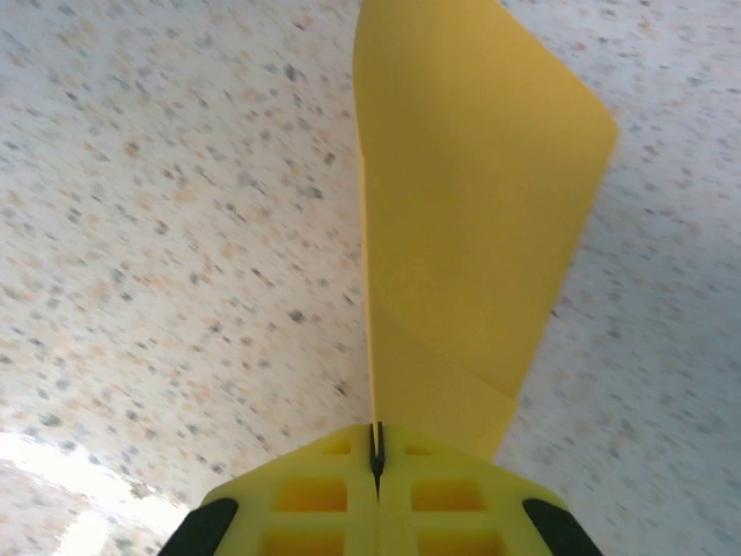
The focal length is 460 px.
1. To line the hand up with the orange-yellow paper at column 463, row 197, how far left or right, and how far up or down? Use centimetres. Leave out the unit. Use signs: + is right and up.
2.7, 3.4
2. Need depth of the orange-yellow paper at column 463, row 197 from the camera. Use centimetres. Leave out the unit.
14.0
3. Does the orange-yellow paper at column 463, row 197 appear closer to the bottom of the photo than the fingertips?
no
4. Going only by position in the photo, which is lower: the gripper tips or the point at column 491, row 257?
the gripper tips
